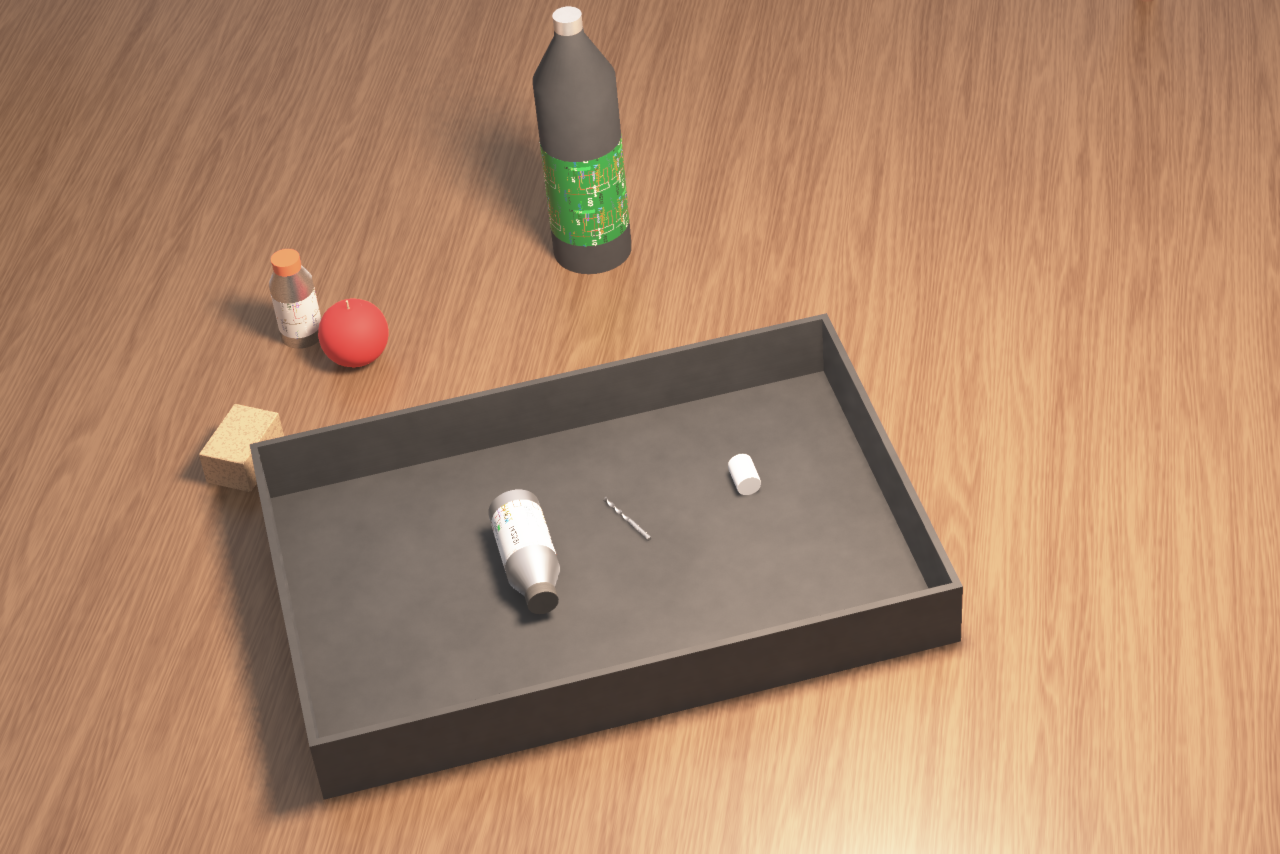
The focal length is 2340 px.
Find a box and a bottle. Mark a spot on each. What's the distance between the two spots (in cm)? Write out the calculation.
Box: at (234, 446), depth ≈ 236.5 cm
Bottle: at (294, 300), depth ≈ 248.6 cm
Difference in the image plane ≈ 16.0 cm
Depth difference = 248.6 − 236.5 = 12.1 cm
Total distance = √(difference in the image plane² + depth difference²) = √(16.0² + 12.1²) = 20.1 cm
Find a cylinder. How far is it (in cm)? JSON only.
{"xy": [744, 474], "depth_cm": 230.4}
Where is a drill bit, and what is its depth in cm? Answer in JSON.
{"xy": [629, 520], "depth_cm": 229.6}
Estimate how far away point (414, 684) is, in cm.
216.9
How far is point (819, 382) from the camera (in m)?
2.429
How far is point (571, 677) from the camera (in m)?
2.067
